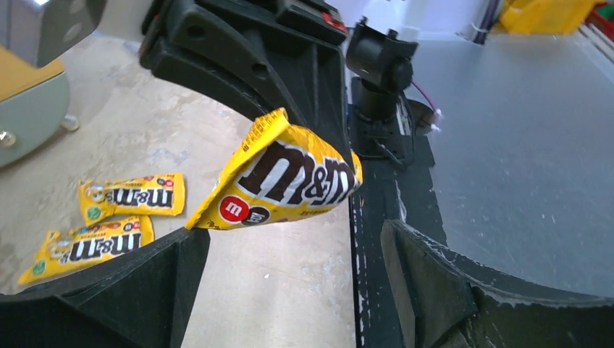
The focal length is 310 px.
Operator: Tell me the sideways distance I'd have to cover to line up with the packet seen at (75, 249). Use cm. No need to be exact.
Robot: It's 26cm left.
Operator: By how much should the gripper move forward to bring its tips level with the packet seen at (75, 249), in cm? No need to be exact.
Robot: The packet seen at (75, 249) is 9cm ahead.
